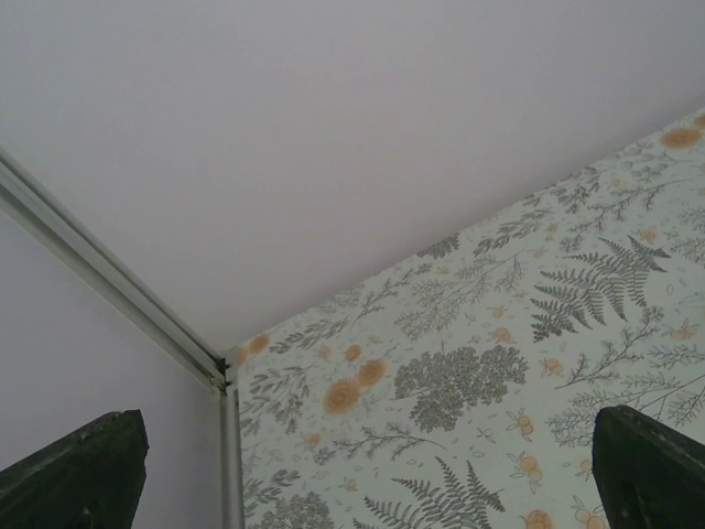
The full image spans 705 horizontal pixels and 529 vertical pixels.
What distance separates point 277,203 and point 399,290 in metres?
0.177

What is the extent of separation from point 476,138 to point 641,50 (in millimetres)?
208

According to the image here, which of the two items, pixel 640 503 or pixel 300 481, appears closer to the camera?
pixel 640 503

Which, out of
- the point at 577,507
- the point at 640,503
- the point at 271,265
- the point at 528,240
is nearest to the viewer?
the point at 640,503

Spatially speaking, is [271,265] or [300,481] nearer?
[300,481]

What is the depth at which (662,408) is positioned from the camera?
1.197 ft

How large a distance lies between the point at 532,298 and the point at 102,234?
462 mm

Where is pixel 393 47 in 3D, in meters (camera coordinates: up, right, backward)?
(0.216, 0.042, -0.474)

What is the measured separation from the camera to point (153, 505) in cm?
44.2

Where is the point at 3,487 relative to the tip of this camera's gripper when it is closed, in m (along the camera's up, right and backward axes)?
(0.004, -0.050, 0.032)

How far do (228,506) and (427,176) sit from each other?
1.373 ft

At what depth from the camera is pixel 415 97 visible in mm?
507

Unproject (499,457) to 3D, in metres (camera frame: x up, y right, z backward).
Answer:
(-0.160, 0.122, -0.391)

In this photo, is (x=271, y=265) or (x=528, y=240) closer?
(x=528, y=240)

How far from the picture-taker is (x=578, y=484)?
35.4 centimetres

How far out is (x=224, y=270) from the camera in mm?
577

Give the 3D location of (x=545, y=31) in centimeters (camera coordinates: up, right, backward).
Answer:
(24.5, 20.4, -49.5)

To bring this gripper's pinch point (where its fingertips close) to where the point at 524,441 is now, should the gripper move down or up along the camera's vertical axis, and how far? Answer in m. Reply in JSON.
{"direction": "down", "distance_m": 0.112}

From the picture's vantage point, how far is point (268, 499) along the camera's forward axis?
454 millimetres

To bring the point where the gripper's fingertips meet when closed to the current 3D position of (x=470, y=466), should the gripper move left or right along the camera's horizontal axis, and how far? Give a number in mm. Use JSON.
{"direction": "right", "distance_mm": 96}

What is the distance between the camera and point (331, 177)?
21.23 inches

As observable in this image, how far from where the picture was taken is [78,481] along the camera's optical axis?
0.075 m

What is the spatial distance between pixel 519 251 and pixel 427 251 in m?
0.113

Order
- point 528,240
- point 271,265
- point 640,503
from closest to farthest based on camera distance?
1. point 640,503
2. point 528,240
3. point 271,265

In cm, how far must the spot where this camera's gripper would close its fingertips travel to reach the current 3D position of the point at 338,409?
41.4

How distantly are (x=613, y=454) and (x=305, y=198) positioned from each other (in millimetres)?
484

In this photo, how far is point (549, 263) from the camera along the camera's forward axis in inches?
19.99
